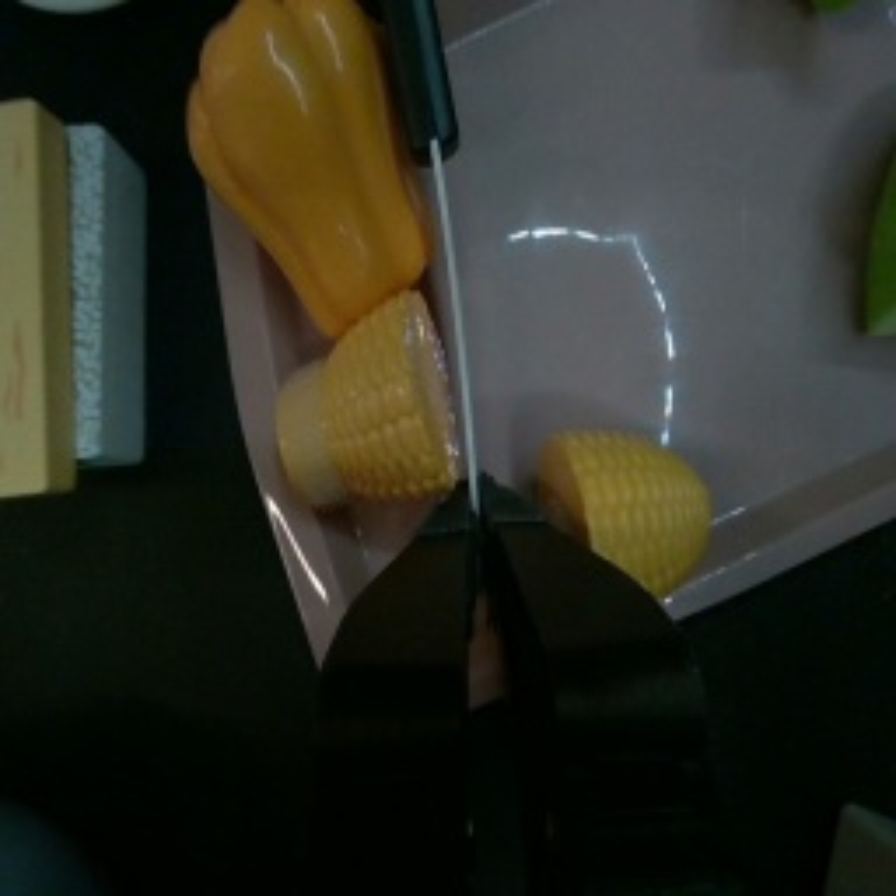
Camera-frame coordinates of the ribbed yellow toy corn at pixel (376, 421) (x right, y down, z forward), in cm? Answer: (-1.6, -0.5, 12.1)
